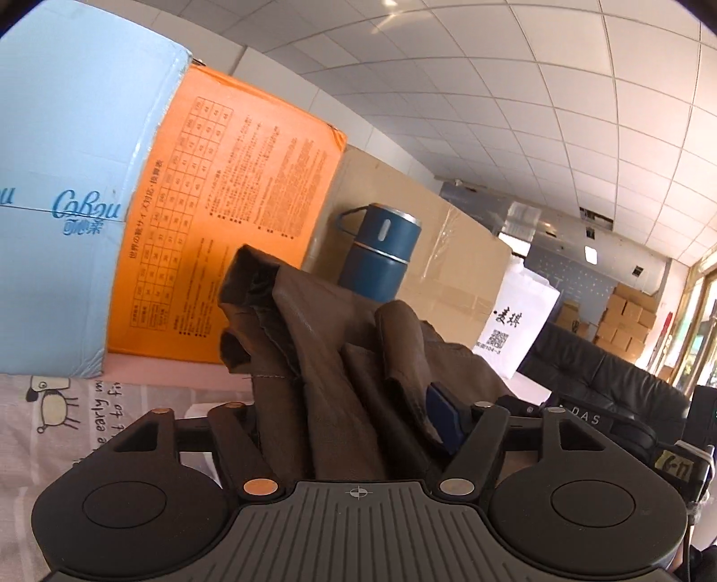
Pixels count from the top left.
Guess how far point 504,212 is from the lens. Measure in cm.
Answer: 539.8 centimetres
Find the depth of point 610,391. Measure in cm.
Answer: 131.7 centimetres
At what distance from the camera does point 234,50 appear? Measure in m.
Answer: 2.786 metres
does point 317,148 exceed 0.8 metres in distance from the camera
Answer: nope
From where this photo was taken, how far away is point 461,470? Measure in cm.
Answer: 6.6 centimetres
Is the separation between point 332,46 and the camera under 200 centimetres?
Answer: nope
